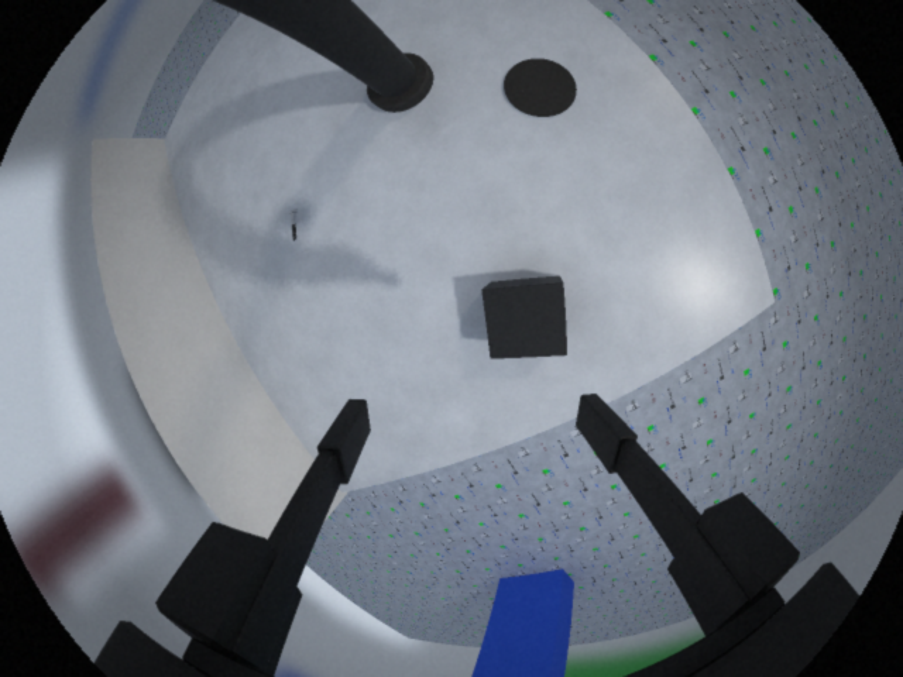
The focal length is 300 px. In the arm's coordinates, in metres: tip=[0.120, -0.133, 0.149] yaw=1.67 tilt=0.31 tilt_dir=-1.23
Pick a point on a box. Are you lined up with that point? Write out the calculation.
Box: pixel (525, 318)
Going straight down, the gripper lands at: (518, 308)
Offset right in the image ≈ 0.007 m
Offset up in the image ≈ -0.010 m
Image right, in the arm's axes = (cos(yaw), sin(yaw)) = (cos(1.67), sin(1.67)) = (-0.099, 0.995)
Image up, in the arm's axes = (-sin(yaw), cos(yaw)) = (-0.995, -0.099)
Move = offset right × image right + offset up × image up = 0.007 × (-0.099, 0.995) + (-0.010) × (-0.995, -0.099) = (0.009, 0.008) m
Target = tip + move = (0.120, -0.133) + (0.009, 0.008) = (0.129, -0.125) m
Length of the move = √(0.009² + 0.008²) = 0.012 m
Lined up (within 0.02 m)? 0.012 < 0.02, so yes
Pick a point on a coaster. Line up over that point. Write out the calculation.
Coaster: pixel (539, 88)
Going straight down, the gripper lands at: (518, 308)
Offset right in the image ≈ 0.024 m
Offset up in the image ≈ 0.259 m
Image right, in the arm's axes = (cos(yaw), sin(yaw)) = (cos(1.67), sin(1.67)) = (-0.099, 0.995)
Image up, in the arm's axes = (-sin(yaw), cos(yaw)) = (-0.995, -0.099)
Move = offset right × image right + offset up × image up = 0.024 × (-0.099, 0.995) + 0.259 × (-0.995, -0.099) = (-0.260, -0.002) m
Target = tip + move = (0.120, -0.133) + (-0.260, -0.002) = (-0.140, -0.135) m
Length of the move = √((-0.260)² + (-0.002)²) = 0.260 m
Already lined up (within 0.02 m)? 0.260 ≥ 0.02, so no
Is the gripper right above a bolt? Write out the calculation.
Bolt: pixel (294, 223)
Going straight down, the gripper lands at: (518, 308)
Offset right in the image ≈ -0.339 m
Offset up in the image ≈ 0.110 m
Image right, in the arm's axes = (cos(yaw), sin(yaw)) = (cos(1.67), sin(1.67)) = (-0.099, 0.995)
Image up, in the arm's axes = (-sin(yaw), cos(yaw)) = (-0.995, -0.099)
Move = offset right × image right + offset up × image up = -0.339 × (-0.099, 0.995) + 0.110 × (-0.995, -0.099) = (-0.076, -0.348) m
Target = tip + move = (0.120, -0.133) + (-0.076, -0.348) = (0.044, -0.481) m
Length of the move = √((-0.076)² + (-0.348)²) = 0.356 m
Lined up (within 0.02 m)? 0.356 ≥ 0.02, so no
